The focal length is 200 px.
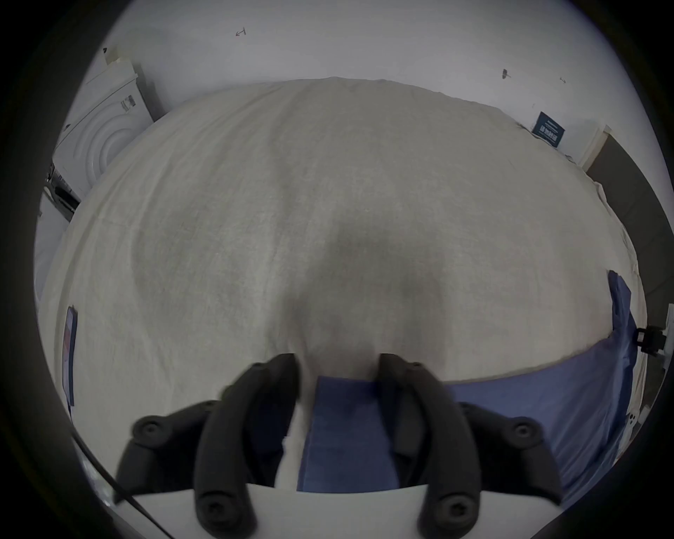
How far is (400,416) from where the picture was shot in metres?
0.07

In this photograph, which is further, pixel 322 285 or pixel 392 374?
pixel 322 285

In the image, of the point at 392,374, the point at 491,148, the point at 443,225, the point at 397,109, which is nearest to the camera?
the point at 392,374

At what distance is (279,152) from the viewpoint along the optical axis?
0.629 ft

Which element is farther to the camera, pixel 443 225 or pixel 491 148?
pixel 491 148

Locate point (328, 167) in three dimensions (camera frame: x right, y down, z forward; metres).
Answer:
(-0.009, -0.100, 0.176)

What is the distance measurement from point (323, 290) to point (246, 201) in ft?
0.36

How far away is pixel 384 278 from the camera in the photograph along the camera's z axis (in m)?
0.13

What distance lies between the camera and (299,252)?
0.14m

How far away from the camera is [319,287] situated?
0.12m

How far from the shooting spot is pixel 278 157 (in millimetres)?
187

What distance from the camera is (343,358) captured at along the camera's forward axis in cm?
10.6

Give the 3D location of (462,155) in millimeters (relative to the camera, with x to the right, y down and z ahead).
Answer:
(165, -151, 199)

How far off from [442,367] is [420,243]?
0.09 metres

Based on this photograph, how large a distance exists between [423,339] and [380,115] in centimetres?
31.6

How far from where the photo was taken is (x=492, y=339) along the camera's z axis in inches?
4.18

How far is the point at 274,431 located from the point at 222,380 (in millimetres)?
52

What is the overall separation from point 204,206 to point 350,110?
0.869 ft

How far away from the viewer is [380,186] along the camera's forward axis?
6.43 inches

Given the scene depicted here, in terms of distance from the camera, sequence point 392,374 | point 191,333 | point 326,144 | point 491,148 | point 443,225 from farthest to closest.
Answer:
point 491,148 → point 326,144 → point 443,225 → point 191,333 → point 392,374

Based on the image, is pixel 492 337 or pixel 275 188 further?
pixel 275 188

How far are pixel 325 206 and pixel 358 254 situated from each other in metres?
0.05

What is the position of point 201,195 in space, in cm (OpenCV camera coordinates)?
(-14.3, -7.9, 16.8)
